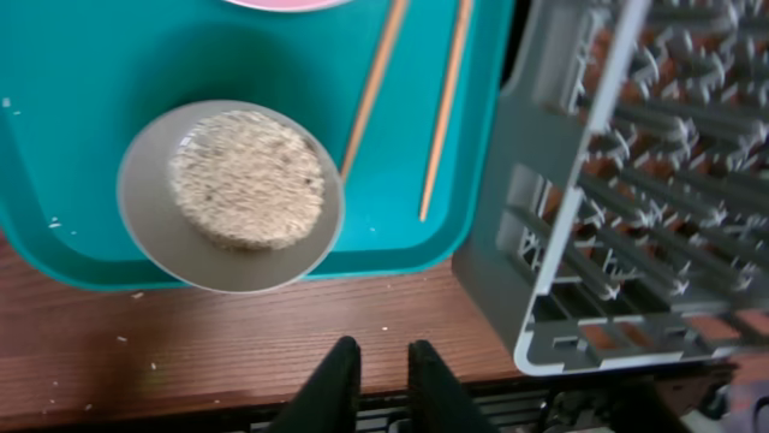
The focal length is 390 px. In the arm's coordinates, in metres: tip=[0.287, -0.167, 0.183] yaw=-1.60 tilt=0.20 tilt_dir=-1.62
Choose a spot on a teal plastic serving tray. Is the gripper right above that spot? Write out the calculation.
Teal plastic serving tray: pixel (108, 61)
Where the gripper would land: (329, 144)
Gap right in the image ≈ -0.121 m
Gap up in the image ≈ 0.053 m
Image right, in the arm's axes = (cos(yaw), sin(yaw)) = (cos(-1.60), sin(-1.60)) = (-0.029, -1.000)
Image up, in the arm's axes = (-sin(yaw), cos(yaw)) = (1.000, -0.029)
Move = gap right × image right + gap up × image up = -0.121 × (-0.029, -1.000) + 0.053 × (1.000, -0.029) = (0.057, 0.119) m
New position = tip + move = (0.287, -0.167) + (0.057, 0.119) = (0.344, -0.048) m
Length of the move = √(0.057² + 0.119²) = 0.132 m
Lined up (within 0.02 m)? 0.132 ≥ 0.02, so no
